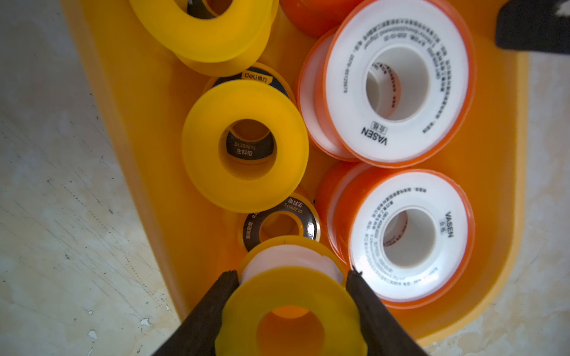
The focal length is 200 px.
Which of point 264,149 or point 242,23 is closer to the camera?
point 242,23

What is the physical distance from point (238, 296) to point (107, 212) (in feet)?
0.389

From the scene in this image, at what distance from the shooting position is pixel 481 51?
94 mm

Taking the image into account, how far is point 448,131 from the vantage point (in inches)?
3.68

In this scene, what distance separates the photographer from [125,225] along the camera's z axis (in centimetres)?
13.2

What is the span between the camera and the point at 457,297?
107 mm

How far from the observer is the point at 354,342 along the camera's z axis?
0.070 m

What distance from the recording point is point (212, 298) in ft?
0.244

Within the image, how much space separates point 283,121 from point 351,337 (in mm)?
82

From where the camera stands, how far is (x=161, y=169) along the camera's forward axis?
0.077 meters

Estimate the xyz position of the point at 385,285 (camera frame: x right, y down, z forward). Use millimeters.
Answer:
(52, 57, 105)

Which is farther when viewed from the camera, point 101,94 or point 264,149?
point 264,149

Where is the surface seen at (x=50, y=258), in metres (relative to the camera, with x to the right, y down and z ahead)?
(-0.153, 0.053, 0.129)

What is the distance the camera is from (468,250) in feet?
0.349

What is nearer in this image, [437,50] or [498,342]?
[437,50]

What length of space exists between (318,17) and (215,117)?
7.5 centimetres
